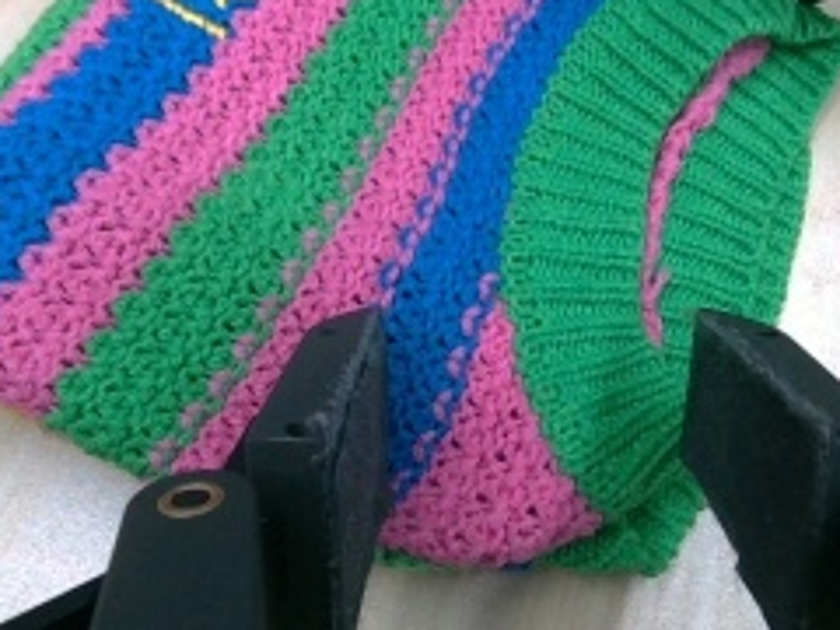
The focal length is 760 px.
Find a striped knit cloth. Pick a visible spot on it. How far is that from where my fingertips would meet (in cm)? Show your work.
Where the fingertips would meet: at (541, 365), depth ≈ 11.2 cm
Striped knit cloth: at (442, 113), depth ≈ 12.6 cm
Ahead = object depth - fingertip depth = 12.6 - 11.2 = 1.4 cm
Right of the fingertips ≈ -1.5 cm
Down from the fingertips ≈ -4.1 cm
Total distance = √(ahead² + right² + down²) = √(1.4² + (-1.5)² + (-4.1)²) = 4.6 cm
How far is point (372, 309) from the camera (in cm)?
9.8
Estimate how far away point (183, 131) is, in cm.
11.9
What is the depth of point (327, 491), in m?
0.067
